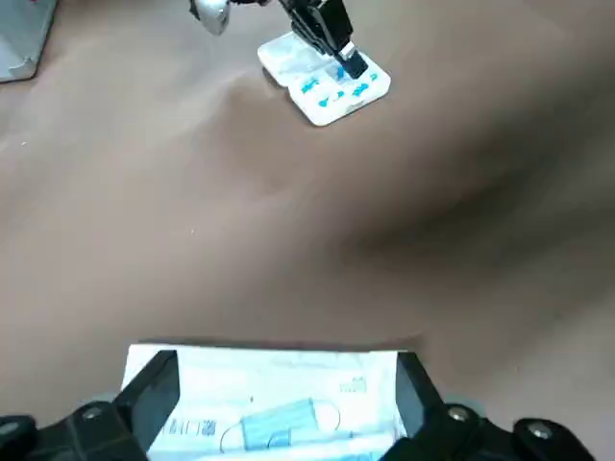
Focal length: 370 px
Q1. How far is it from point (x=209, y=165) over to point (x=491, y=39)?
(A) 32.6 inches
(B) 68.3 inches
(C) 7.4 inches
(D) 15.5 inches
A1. D

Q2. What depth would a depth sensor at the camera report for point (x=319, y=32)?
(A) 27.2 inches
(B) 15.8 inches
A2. B

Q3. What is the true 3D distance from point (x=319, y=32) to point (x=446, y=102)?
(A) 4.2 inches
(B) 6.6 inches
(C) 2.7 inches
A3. B

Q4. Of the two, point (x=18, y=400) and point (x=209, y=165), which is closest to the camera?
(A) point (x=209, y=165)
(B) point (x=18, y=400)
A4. B

